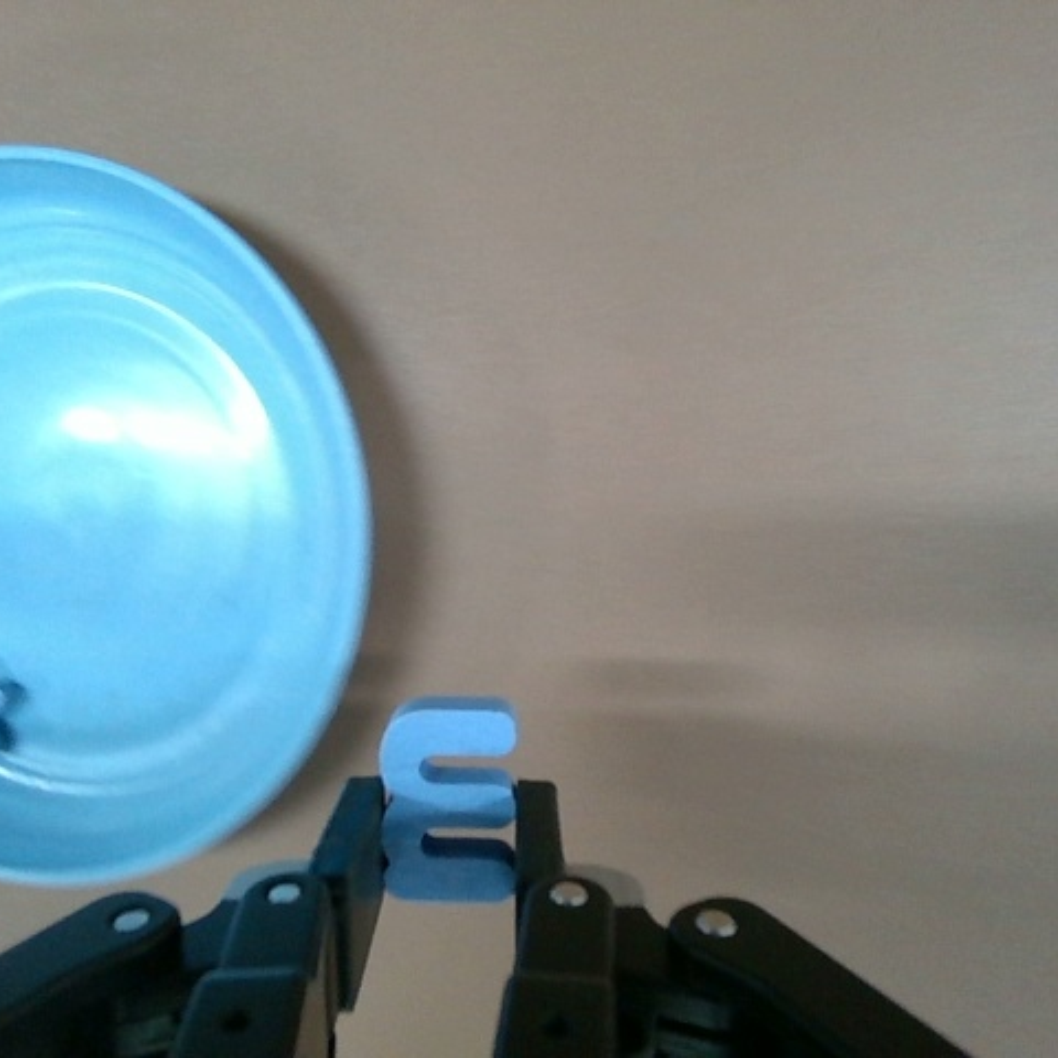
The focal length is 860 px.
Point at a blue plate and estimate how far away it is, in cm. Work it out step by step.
Position in the image: (80, 523)
Edges: (79, 155), (79, 882)
Size in the image = 882 − 155 = 727 px
Actual size ≈ 19.4 cm
Depth = focal length × actual size / size in the image = 860 × 19.4 / 727 = 22.9 cm
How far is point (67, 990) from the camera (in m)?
0.096
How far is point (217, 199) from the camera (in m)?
0.241
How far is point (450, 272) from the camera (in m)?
0.232
